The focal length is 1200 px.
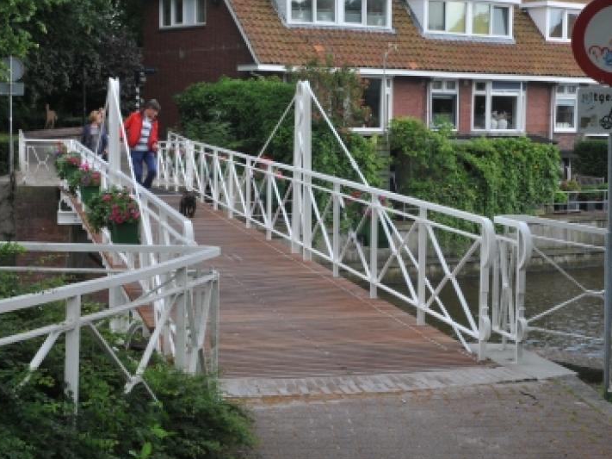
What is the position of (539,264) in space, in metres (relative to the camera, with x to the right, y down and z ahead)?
(6.15, 0.93, 31.29)

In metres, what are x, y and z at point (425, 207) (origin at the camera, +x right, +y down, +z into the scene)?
(1.07, -0.20, 10.70)

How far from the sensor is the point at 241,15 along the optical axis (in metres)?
34.0

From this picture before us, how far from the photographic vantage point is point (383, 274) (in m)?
12.4

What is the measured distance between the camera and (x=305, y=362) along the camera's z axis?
9264 millimetres

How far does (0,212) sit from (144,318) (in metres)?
19.1

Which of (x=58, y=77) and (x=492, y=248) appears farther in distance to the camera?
(x=58, y=77)

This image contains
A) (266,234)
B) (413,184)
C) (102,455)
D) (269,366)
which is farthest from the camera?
(413,184)

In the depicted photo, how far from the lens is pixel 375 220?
12691mm

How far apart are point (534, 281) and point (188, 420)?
23.4 meters

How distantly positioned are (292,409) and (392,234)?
552 cm

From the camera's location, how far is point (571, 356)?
11.8 metres

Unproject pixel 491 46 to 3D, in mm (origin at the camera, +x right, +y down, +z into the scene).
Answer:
(5977, -5898, 38442)

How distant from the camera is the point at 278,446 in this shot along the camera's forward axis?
6735mm

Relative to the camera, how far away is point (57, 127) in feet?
140

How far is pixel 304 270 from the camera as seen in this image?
14.0 metres

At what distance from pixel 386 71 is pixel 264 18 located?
3.82 metres

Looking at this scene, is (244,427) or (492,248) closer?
(244,427)

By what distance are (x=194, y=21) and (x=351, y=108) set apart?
1025cm

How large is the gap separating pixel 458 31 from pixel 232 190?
67.1 feet

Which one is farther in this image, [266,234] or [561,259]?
[561,259]

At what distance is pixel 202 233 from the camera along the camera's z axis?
17.1 meters

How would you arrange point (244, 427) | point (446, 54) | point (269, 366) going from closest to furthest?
1. point (244, 427)
2. point (269, 366)
3. point (446, 54)
